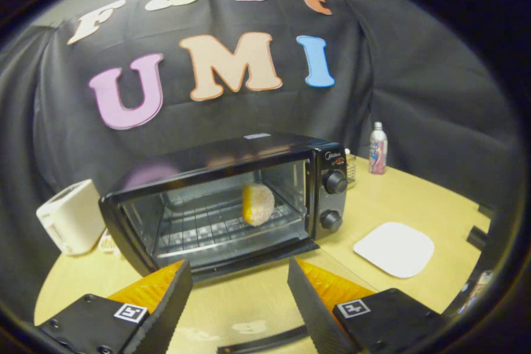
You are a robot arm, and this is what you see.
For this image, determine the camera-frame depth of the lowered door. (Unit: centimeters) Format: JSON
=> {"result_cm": 20.9}
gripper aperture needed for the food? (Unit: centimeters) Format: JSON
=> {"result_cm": 4.6}
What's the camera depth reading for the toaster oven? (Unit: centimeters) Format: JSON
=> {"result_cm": 40.0}
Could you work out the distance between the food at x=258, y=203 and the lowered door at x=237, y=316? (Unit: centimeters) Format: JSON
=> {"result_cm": 18.6}
